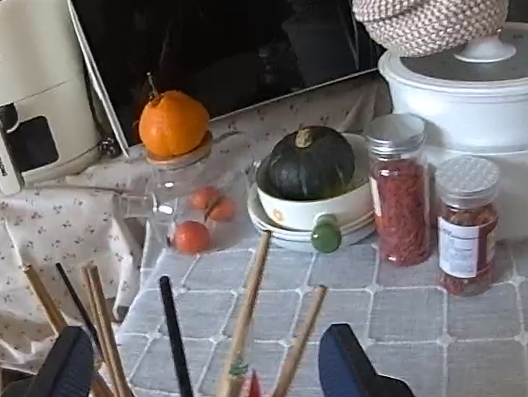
The squash located at (x=313, y=161) has a width of 101 mm.
The direct distance between the microwave located at (x=229, y=9) and the white pot located at (x=508, y=100) works out to 361 mm.
